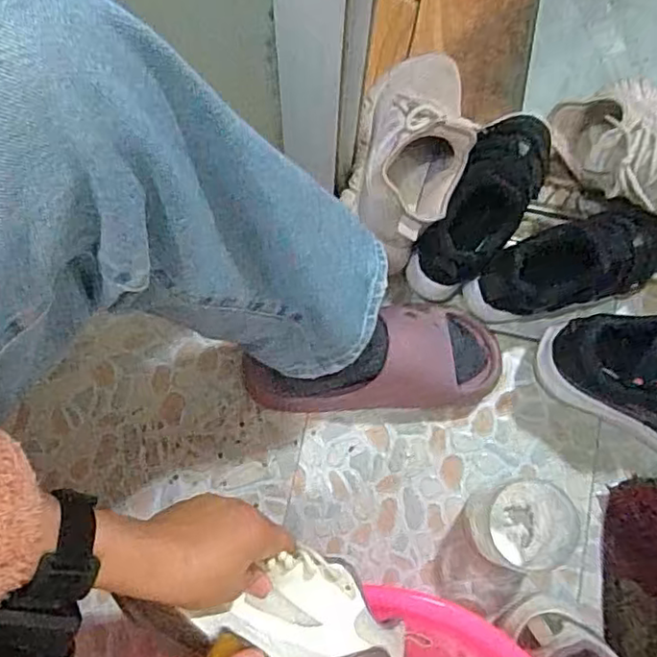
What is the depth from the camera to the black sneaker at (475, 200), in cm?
65.8
